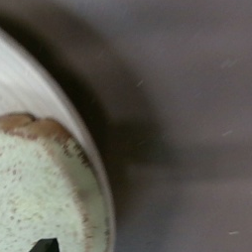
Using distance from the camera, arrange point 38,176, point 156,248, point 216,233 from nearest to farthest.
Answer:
point 38,176
point 216,233
point 156,248

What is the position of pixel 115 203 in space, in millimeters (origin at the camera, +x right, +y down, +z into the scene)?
(-7, 60, 308)

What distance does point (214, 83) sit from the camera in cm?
24.0

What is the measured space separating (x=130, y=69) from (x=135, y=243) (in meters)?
0.14

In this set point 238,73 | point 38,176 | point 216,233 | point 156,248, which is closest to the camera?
point 238,73

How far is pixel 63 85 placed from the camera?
0.28 metres

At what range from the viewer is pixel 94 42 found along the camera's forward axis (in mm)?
260

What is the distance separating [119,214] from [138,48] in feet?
0.44

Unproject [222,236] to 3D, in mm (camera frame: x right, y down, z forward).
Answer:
(72, 83, 284)

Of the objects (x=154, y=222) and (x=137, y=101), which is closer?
(x=137, y=101)

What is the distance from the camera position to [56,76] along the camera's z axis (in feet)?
0.93

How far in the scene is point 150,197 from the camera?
0.962ft

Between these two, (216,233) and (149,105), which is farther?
(216,233)

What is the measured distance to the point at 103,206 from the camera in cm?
25.5

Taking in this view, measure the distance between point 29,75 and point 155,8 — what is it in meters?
0.09

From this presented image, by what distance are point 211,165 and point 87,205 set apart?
0.09 meters

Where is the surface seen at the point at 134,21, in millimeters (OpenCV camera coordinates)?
(6, -66, 244)

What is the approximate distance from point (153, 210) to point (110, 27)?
0.459 feet

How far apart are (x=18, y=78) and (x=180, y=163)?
120mm

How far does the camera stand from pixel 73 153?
24.3 centimetres

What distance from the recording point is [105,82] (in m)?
0.27

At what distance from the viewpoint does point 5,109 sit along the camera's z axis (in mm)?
279

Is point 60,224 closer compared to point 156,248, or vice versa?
point 60,224
